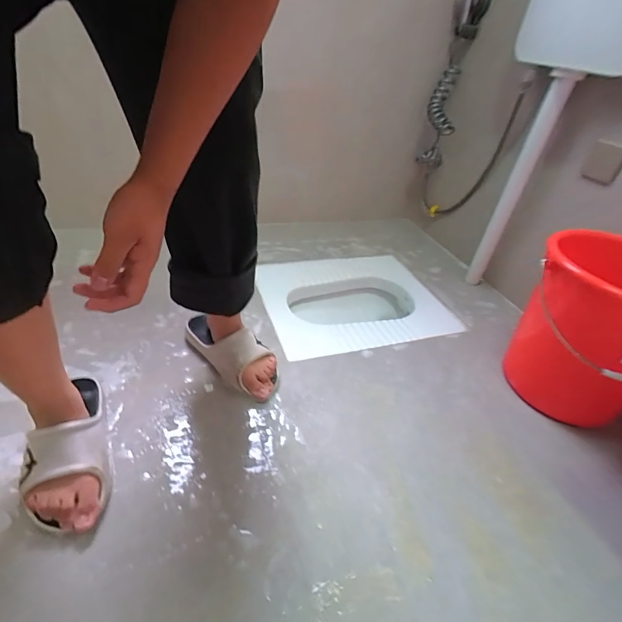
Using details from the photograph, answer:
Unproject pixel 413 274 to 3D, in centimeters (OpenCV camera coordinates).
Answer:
(39.2, -13.8, 138.9)

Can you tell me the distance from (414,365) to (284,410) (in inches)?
16.54

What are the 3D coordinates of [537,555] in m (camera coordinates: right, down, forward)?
(0.373, 0.402, 0.597)

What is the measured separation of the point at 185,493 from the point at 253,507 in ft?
0.393

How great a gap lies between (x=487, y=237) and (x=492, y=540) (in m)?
0.968

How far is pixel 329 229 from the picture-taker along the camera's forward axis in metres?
1.571

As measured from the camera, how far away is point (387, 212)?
5.059 feet

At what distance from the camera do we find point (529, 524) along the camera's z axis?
637mm

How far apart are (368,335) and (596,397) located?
53.7 cm

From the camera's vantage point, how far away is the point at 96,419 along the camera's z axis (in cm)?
65.0

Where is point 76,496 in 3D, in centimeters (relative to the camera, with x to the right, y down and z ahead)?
(-35.6, 28.2, 55.2)

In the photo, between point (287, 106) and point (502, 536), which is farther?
point (287, 106)

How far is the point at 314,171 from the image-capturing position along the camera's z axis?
1663 millimetres

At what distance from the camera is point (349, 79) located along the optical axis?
1527 mm

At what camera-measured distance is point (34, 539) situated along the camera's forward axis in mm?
544

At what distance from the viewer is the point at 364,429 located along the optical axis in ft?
2.503

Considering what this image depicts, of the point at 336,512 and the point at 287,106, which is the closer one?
the point at 336,512

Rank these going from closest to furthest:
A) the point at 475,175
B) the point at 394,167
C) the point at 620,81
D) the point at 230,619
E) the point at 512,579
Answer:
the point at 230,619 → the point at 512,579 → the point at 620,81 → the point at 475,175 → the point at 394,167

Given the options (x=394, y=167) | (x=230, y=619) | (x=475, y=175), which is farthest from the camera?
(x=394, y=167)

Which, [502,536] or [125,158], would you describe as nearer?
[125,158]

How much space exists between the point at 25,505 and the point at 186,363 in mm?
383

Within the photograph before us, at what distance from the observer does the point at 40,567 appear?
1.718 ft

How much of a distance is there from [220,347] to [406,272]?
81.6cm
